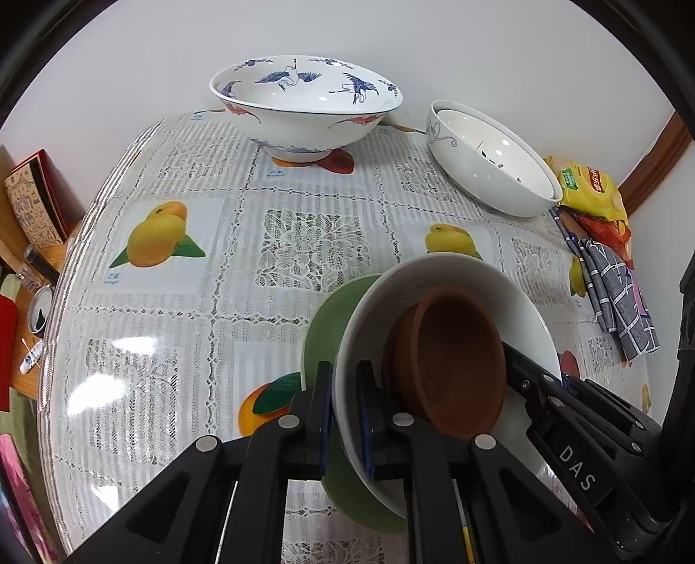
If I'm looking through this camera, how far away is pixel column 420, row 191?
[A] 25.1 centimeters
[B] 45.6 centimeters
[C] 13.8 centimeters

A

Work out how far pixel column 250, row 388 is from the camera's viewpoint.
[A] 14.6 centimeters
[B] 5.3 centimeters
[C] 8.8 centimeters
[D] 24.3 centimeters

A

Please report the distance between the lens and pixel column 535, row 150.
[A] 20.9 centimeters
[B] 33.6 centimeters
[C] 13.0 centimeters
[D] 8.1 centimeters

B

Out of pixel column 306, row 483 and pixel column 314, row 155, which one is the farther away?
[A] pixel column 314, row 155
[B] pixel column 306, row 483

A

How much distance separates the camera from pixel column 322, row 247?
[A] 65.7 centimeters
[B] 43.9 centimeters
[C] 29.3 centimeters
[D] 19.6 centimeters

D

